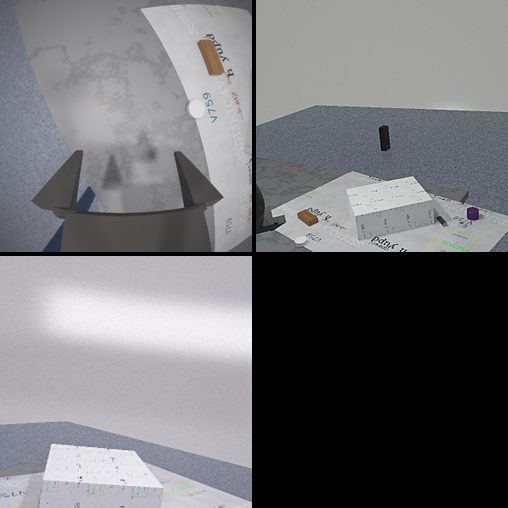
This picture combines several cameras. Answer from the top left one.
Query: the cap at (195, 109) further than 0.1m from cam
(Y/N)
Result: Y
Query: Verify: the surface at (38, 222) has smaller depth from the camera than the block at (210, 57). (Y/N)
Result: N
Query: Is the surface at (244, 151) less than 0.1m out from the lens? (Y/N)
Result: N
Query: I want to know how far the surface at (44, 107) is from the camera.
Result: It's roughly 108.9cm from the lens.
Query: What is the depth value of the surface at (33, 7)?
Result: The camera is 25.9cm from the surface at (33, 7).
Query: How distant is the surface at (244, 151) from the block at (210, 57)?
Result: About 21.7cm, straight-line.
